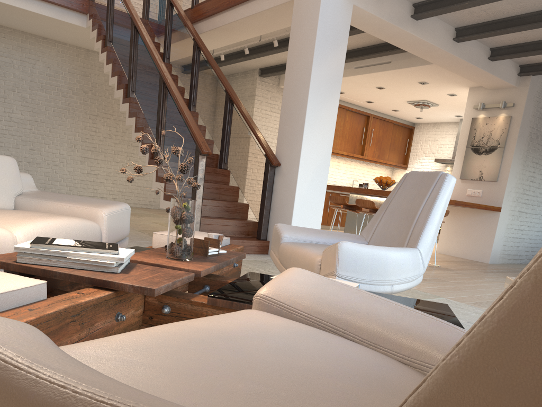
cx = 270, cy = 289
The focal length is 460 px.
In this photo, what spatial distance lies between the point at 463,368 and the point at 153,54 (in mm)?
5975

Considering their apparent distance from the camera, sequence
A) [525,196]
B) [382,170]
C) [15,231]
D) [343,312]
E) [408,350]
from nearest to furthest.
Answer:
[408,350] → [343,312] → [15,231] → [525,196] → [382,170]

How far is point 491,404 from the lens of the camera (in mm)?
375

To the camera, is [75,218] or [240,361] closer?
[240,361]

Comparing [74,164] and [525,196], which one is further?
[74,164]

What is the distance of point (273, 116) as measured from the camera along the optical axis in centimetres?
965

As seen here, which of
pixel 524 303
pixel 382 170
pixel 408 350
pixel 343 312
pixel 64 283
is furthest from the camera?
pixel 382 170

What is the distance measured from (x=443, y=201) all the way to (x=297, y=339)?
2189 mm

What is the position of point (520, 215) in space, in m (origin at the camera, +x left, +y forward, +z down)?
(-4.24, 7.85, -1.26)

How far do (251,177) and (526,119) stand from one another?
4.73 meters

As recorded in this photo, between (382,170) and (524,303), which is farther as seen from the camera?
(382,170)

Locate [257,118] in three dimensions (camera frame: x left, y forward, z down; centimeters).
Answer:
(28, 943, -349)

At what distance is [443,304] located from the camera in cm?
209

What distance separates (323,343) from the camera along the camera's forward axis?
1.06 m

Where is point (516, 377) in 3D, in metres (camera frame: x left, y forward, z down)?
(-0.20, 0.37, 0.07)

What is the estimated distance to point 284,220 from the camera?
17.0 ft

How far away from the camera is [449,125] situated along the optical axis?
1101 centimetres

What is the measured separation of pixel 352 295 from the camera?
1.23 metres

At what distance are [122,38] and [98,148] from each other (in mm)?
3311

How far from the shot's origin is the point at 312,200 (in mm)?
5172

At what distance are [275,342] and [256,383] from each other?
22 cm

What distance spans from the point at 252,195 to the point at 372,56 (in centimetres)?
336

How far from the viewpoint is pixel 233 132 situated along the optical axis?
5819mm
